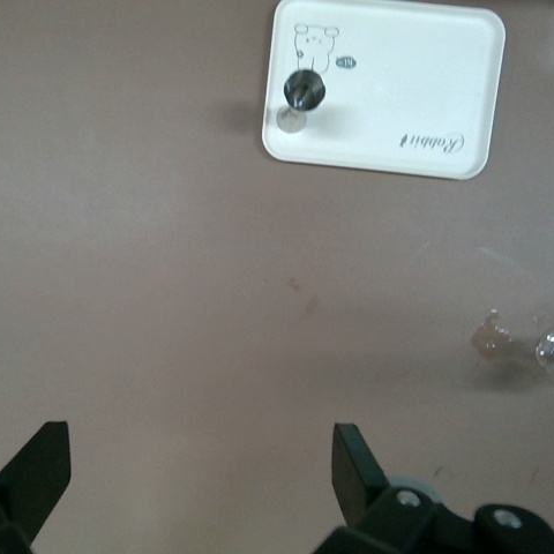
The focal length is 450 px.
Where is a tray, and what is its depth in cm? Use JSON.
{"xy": [399, 69], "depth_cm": 60.1}
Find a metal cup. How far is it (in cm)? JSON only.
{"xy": [305, 92], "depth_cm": 49.8}
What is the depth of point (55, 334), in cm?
63.8
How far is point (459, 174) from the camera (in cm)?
61.0
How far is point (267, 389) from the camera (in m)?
0.642
